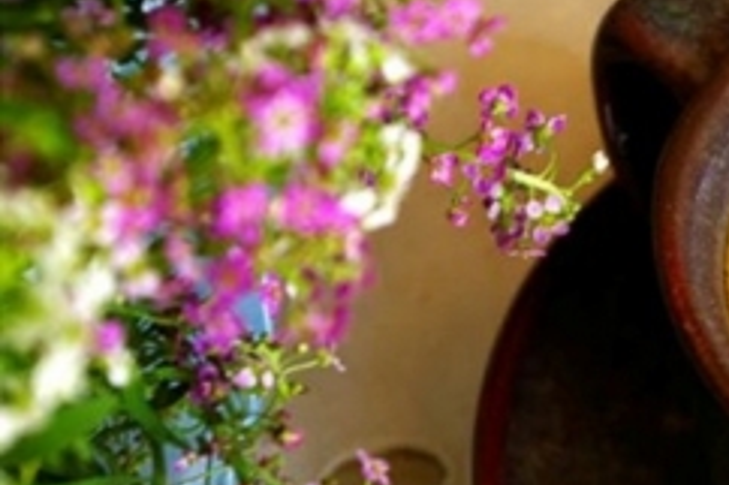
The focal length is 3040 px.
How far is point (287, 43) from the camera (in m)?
0.314
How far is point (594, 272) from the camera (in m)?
0.469
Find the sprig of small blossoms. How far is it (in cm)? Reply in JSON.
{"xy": [513, 176], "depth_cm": 36.7}
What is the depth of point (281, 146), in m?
0.308
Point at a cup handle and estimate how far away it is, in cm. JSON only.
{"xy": [661, 61], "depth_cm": 42.4}
